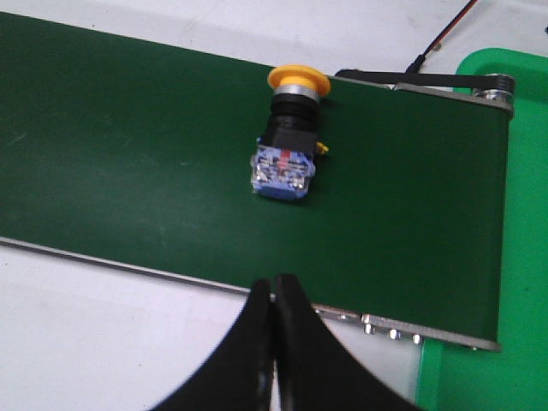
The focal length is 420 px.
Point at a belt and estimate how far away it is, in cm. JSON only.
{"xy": [128, 145], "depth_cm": 26.6}
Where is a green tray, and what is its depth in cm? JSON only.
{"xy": [523, 213], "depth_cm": 33.0}
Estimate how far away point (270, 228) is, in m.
0.254
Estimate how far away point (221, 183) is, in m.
0.261
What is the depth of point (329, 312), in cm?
24.5
